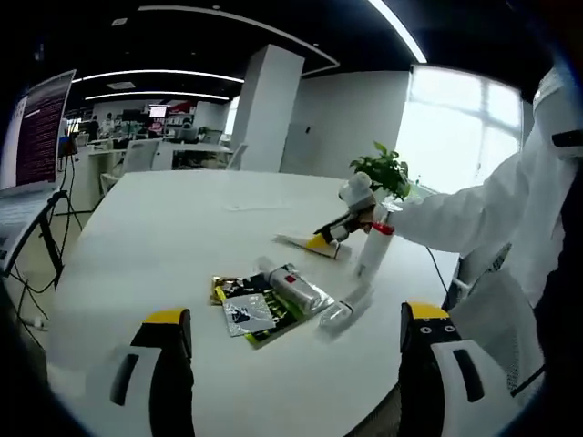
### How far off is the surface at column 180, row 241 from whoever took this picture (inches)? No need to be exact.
14 in, roughly.

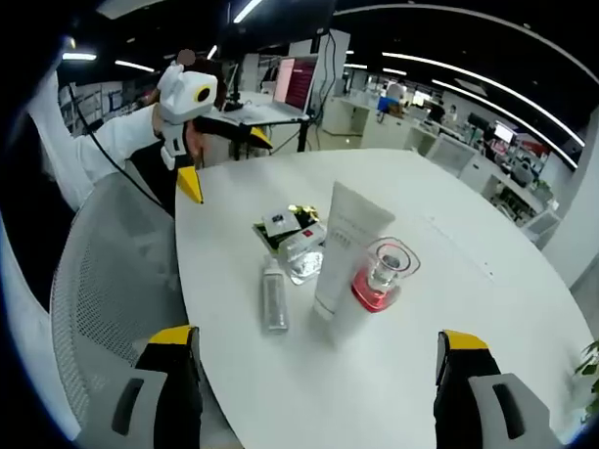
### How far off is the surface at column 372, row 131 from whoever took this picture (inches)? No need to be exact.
109 in, roughly.

